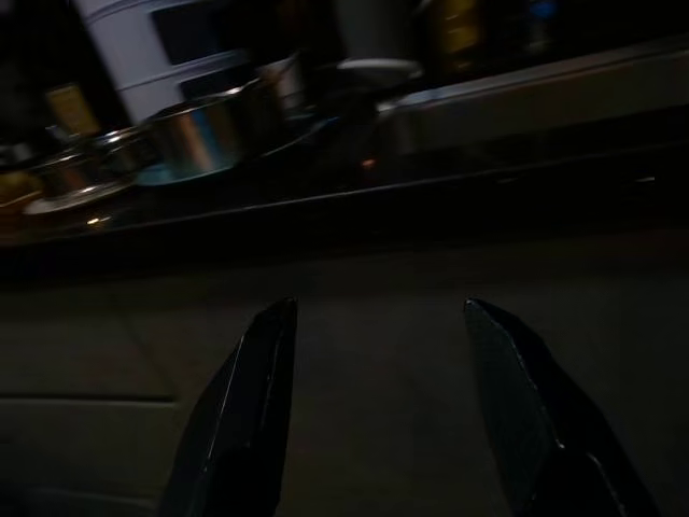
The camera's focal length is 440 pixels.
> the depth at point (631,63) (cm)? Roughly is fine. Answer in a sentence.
The distance from the camera to point (631,63) is 58 centimetres.
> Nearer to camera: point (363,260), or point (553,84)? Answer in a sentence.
Between point (363,260) and point (553,84), the one closer to the camera is point (363,260).
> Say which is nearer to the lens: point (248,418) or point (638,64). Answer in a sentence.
Looking at point (248,418) and point (638,64), the camera sits closer to point (248,418).
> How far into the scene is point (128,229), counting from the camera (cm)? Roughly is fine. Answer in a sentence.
The range from the camera to point (128,229) is 38 centimetres.
